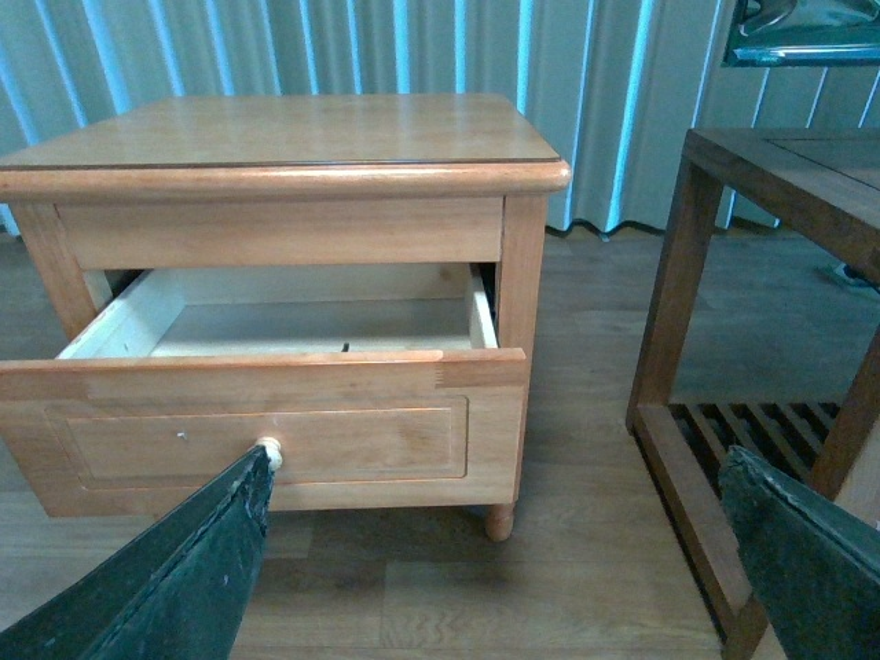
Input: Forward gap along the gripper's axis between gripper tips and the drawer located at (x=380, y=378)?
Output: 23.2 cm.
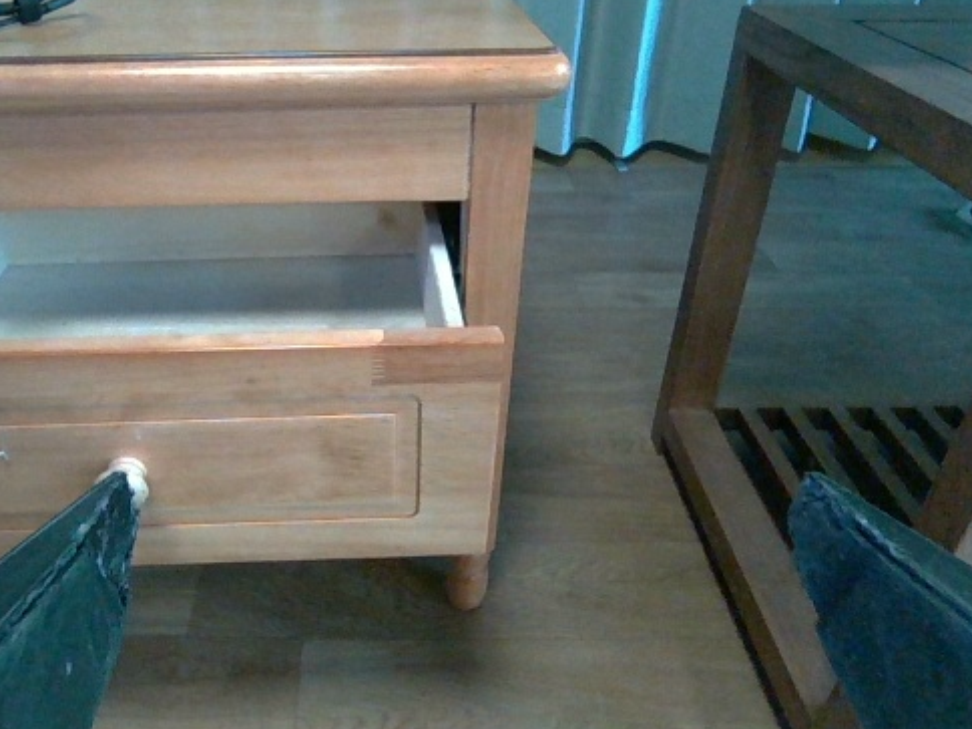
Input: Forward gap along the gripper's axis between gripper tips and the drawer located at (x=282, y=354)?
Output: 23.1 cm.
